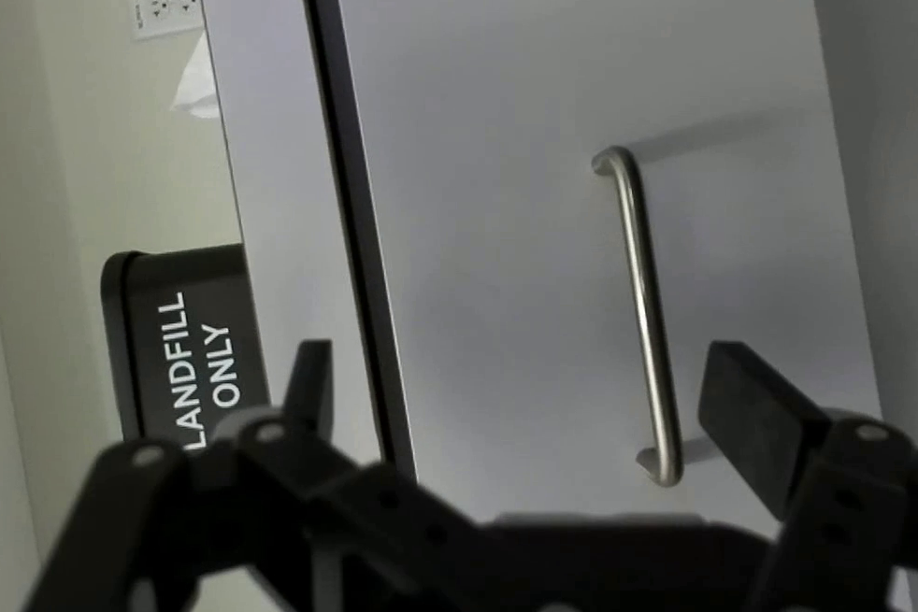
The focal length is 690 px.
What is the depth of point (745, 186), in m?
0.24
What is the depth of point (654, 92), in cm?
23.8
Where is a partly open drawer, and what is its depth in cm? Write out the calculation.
Location: (531, 257)
Edge pixels: (383, 266), (843, 191)
Size in pixels = √((843 - 383)² + (266 - 191)²) = 466 px
True size ≈ 15.9 cm
Distance = focal length · true size / size in pixels = 690 · 15.9 / 466 = 23.5 cm
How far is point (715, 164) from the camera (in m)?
0.24
